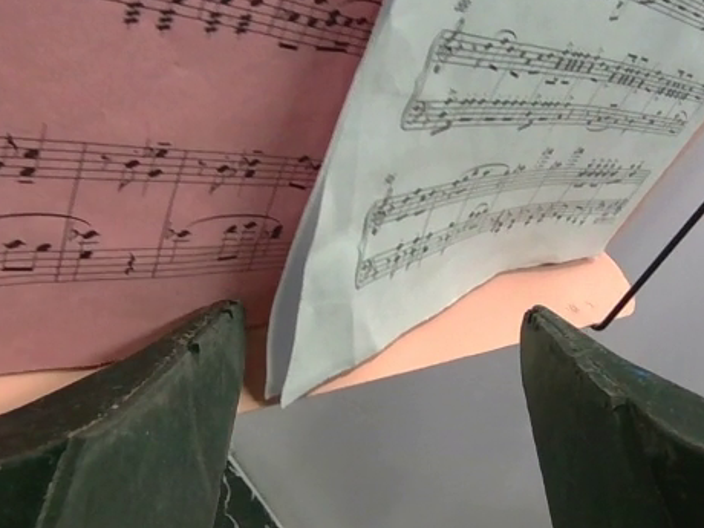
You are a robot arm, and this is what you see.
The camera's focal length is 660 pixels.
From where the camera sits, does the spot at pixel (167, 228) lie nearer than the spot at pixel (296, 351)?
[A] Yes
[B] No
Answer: [A]
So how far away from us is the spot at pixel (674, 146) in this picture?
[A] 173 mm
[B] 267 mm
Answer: [B]
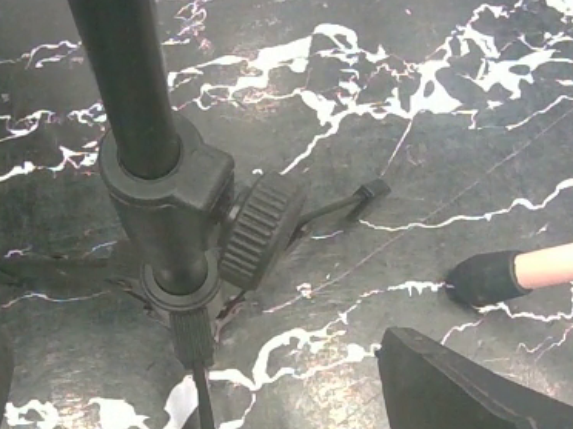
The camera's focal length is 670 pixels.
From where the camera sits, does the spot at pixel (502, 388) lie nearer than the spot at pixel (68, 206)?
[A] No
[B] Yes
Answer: [B]
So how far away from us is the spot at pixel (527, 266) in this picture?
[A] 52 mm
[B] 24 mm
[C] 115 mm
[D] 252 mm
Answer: [D]
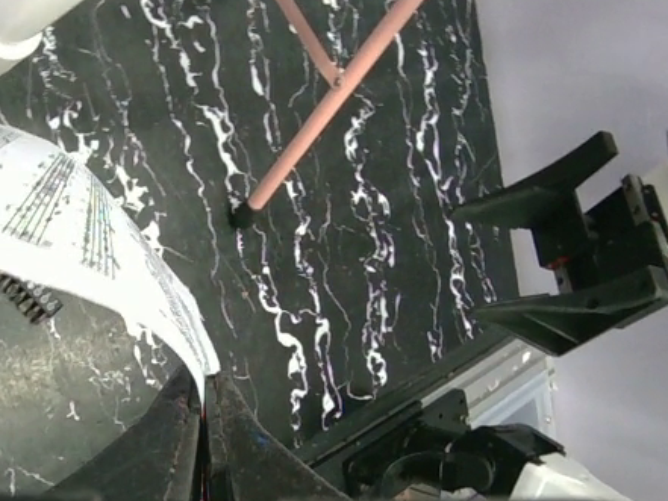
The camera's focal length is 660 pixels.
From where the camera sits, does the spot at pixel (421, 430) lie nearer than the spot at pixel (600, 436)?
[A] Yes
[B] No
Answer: [A]
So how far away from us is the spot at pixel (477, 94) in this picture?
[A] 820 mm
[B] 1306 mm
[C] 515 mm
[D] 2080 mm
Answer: [A]
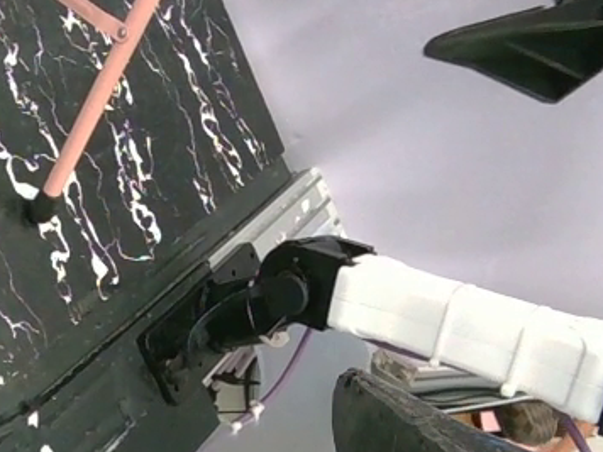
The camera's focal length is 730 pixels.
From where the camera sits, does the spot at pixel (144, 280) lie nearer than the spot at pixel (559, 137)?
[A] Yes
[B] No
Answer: [A]
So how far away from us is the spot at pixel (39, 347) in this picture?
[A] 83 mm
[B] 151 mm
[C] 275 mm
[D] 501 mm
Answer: [D]
